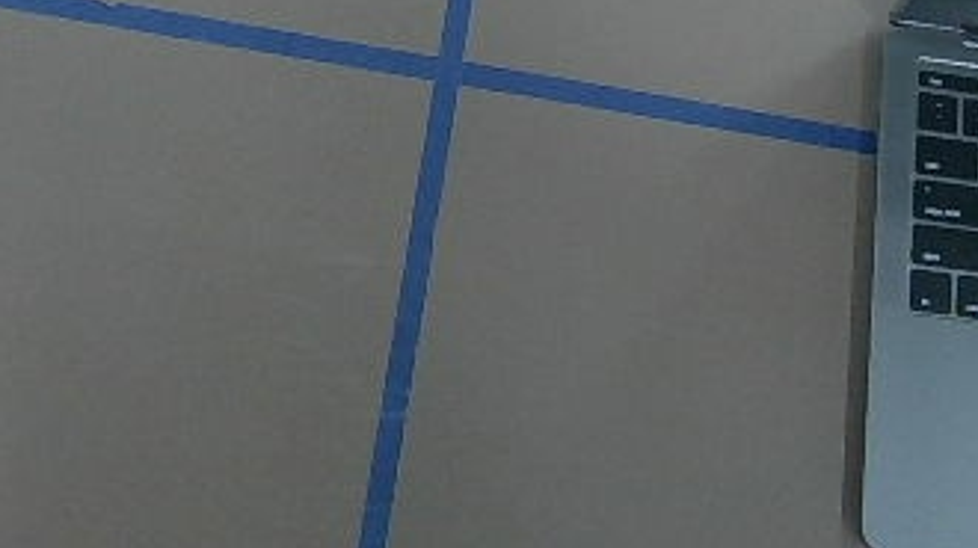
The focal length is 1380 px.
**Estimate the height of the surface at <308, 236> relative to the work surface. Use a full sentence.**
Measured up from the work surface, the surface at <308, 236> is at 0.0 cm.

